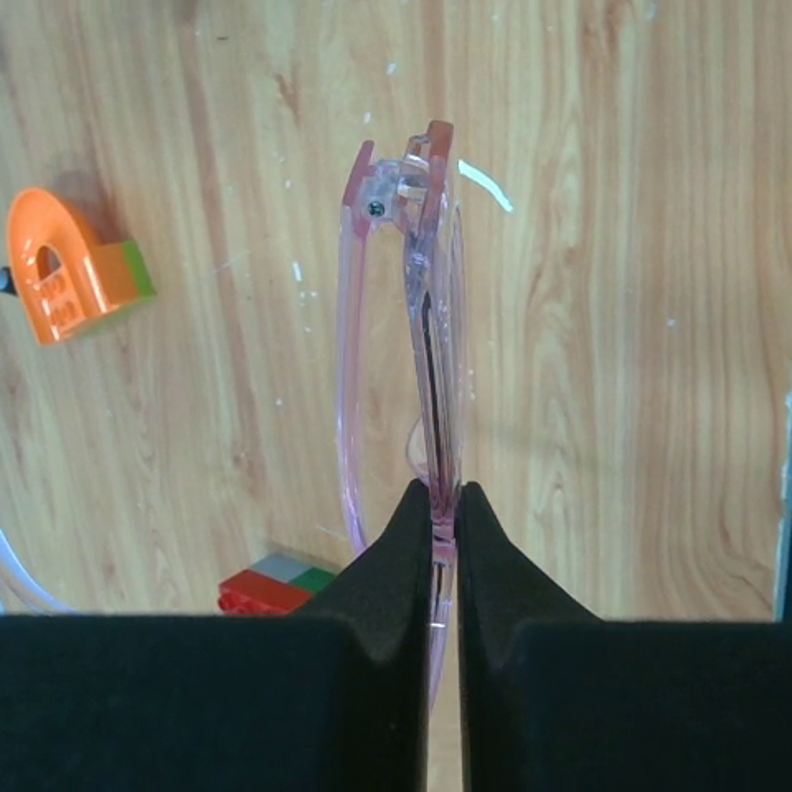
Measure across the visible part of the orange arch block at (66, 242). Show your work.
True span ≈ 7.4 cm
Opposite edges: (45, 190), (98, 320)
Apparent span = √((98 − 45)² + (320 − 190)²) = 140 px
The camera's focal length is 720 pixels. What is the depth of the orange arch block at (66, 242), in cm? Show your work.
Distance = focal length × true span ÷ apparent span = 720 × 7.4 ÷ 140 = 38.1 cm
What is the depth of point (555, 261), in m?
0.25
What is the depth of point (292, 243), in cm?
32.2
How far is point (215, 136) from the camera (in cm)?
33.2
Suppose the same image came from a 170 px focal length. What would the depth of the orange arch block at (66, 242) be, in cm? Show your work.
Distance = focal length × true span ÷ apparent span = 170 × 7.4 ÷ 140 = 9.0 cm
